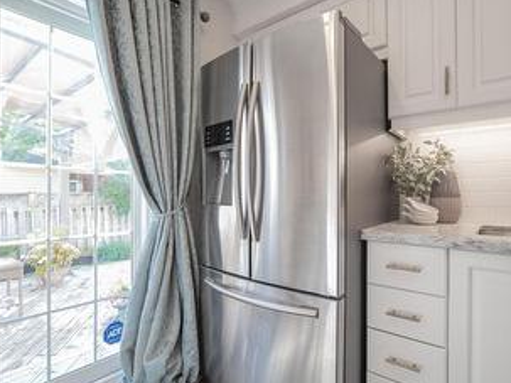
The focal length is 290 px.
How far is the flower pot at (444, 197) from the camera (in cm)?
157.7
